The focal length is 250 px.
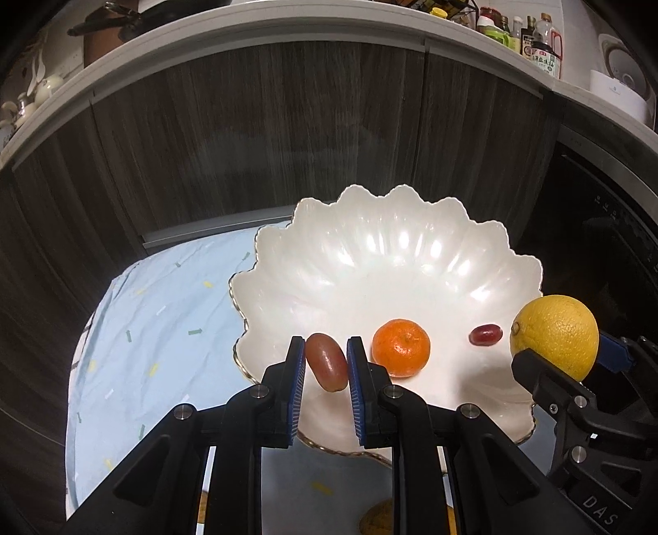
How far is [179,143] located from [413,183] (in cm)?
45.0

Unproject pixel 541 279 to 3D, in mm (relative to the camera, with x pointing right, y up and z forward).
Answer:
(210, 1, 180)

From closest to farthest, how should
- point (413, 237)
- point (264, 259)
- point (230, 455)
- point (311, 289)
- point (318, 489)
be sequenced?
point (230, 455) < point (318, 489) < point (264, 259) < point (311, 289) < point (413, 237)

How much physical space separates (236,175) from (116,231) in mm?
311

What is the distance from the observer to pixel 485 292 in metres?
0.234

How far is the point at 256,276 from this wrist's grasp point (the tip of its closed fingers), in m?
0.098

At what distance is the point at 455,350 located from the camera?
20.2 centimetres

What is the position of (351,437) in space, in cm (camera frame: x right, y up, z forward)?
(1.5, -9.3, 12.8)

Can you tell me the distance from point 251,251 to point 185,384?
177 millimetres

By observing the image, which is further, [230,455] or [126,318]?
[126,318]

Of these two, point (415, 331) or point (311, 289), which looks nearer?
point (415, 331)

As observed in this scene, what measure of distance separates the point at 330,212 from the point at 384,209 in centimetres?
6.5

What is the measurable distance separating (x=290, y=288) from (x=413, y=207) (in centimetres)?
17.1

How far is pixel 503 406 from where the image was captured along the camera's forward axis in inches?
5.39

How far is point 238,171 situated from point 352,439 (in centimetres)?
42.6

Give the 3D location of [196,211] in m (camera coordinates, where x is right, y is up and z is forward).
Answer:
(-0.250, 0.132, 0.432)

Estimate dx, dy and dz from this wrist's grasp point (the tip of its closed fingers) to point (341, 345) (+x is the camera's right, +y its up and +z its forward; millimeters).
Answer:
(14, -22, 82)

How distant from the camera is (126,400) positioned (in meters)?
0.163

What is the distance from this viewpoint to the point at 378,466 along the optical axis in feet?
0.477

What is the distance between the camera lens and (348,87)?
31.9 centimetres

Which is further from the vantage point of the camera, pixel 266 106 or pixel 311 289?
pixel 266 106

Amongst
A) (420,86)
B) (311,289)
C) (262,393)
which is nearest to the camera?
(262,393)

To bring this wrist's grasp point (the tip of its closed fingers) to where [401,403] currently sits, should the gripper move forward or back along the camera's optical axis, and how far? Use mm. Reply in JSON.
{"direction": "back", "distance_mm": 59}

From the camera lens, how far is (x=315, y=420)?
13.2 centimetres

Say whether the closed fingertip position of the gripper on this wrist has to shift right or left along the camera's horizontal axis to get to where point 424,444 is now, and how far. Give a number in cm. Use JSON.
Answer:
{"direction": "right", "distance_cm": 2.7}

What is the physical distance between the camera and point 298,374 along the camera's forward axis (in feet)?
0.303

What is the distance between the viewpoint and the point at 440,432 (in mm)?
63
